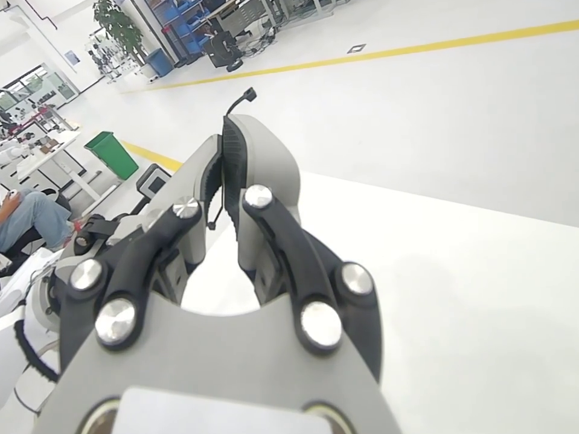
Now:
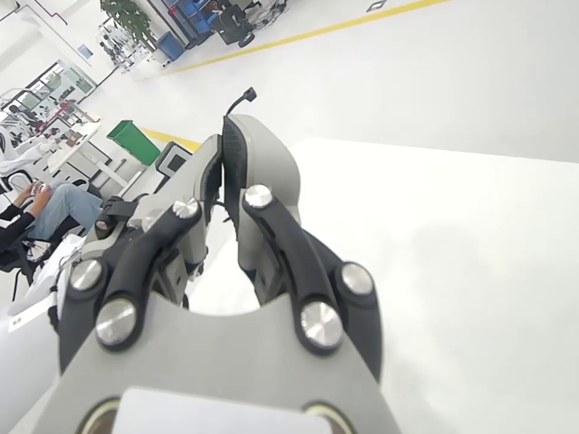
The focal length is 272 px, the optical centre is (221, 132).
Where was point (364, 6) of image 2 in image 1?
[345, 47]
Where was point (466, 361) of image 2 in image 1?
[415, 394]
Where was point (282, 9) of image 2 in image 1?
[271, 41]
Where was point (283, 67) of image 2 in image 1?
[268, 95]
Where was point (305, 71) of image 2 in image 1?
[289, 101]
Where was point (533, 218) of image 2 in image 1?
[477, 261]
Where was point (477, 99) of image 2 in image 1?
[440, 144]
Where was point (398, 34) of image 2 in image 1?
[375, 76]
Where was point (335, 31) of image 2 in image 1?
[319, 66]
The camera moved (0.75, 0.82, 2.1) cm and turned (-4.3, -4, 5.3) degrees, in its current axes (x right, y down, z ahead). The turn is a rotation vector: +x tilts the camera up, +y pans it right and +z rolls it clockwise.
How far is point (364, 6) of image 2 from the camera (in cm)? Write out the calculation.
In image 1: (345, 47)
Lens distortion: small
Corrected for the turn = (345, 47) rotated by (4.3, 4, -5.3) degrees = (363, 8)
Parallax in y = 8 - 6 = 2 px, too small to triangulate
Depth ~ 227.0 cm
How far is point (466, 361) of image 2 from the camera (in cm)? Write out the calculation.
In image 1: (415, 394)
Lens distortion: small
Corrected for the turn = (415, 394) rotated by (4.3, 4, -5.3) degrees = (454, 351)
Parallax in x = 454 - 466 = -12 px
Pixels from centre = 454 - 221 = 233 px
Depth = (focal length * move right - pixels from centre * move ahead) / parallax = (272 * 0.75 - 233 * 2.1) / (-12) = (204 - 489.3) / (-12) = -285.3 / (-12) = 23.8 cm
